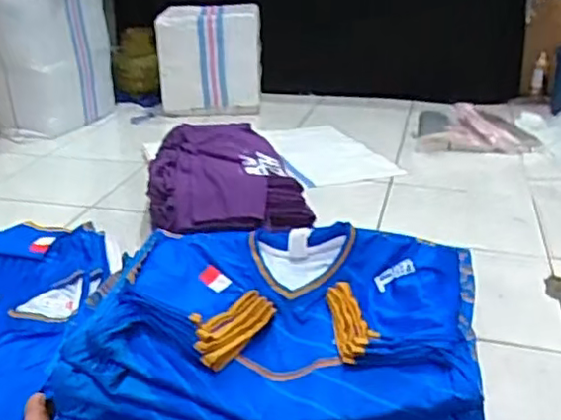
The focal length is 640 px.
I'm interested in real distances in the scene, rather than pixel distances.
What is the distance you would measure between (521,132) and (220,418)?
2.082 metres

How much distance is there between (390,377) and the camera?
2.384 feet

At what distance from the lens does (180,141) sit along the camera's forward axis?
1.798m

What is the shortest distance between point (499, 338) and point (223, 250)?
59.9 centimetres

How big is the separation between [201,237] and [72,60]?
203.3cm

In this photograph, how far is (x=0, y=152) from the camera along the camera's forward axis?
2372 millimetres

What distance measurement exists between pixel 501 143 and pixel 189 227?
1405 mm

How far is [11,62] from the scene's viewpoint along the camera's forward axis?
258.8cm

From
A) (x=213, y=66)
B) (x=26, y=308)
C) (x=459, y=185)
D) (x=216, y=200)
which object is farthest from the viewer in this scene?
(x=213, y=66)

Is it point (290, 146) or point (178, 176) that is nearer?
point (178, 176)

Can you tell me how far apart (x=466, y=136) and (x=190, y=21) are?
4.125ft

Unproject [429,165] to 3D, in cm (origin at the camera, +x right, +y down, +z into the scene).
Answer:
(48.4, -14.1, 215.2)

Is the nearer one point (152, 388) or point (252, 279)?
point (152, 388)

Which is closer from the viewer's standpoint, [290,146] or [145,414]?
[145,414]

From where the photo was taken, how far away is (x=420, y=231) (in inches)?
66.84

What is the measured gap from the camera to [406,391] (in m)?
0.707

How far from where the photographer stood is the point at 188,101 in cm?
292.2

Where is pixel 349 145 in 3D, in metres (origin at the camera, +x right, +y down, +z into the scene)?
(0.244, -0.227, 2.349)

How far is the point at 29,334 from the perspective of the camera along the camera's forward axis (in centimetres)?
95.9

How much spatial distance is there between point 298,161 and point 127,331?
169.3 cm

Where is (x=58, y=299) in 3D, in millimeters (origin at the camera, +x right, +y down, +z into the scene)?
(-396, 160, 1101)

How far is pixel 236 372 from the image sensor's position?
0.802 m

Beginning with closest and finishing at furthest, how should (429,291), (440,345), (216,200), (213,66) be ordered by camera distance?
(440,345), (429,291), (216,200), (213,66)
